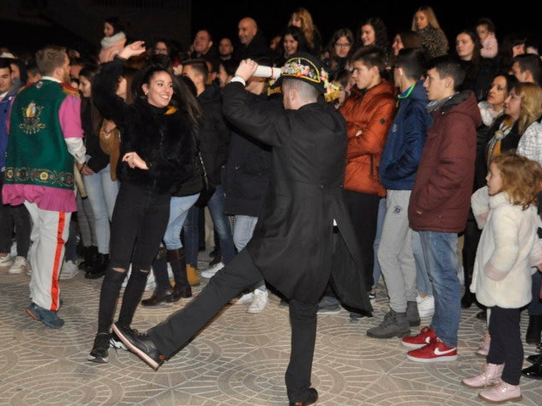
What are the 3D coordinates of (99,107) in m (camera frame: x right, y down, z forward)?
(-1.13, -0.63, 4.47)

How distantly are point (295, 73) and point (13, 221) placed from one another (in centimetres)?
465

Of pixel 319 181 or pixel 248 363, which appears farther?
pixel 248 363

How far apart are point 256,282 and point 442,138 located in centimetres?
168

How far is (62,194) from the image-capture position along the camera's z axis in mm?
5436

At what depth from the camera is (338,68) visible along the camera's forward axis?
26.7 ft

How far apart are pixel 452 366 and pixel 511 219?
3.91 ft

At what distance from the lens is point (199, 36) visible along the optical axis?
403 inches

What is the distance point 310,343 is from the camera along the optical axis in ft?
13.3

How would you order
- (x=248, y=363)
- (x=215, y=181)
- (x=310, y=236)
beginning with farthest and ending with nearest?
(x=215, y=181) → (x=248, y=363) → (x=310, y=236)

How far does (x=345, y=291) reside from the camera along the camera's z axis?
13.7 ft

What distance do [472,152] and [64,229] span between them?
10.5ft

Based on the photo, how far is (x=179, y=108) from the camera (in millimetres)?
5027

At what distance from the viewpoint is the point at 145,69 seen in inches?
192

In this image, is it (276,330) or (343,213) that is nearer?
(343,213)

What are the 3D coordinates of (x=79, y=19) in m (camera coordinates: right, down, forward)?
(-7.71, -7.37, 27.37)

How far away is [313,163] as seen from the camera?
3.90m

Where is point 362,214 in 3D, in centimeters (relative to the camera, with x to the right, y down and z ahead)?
(76, 10, 569)

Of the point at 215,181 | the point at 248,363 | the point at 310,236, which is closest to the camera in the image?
the point at 310,236

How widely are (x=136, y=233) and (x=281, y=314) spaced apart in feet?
5.55

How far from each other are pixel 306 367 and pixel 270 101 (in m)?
1.87

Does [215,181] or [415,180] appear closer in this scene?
[415,180]

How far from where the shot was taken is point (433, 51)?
8.06 metres
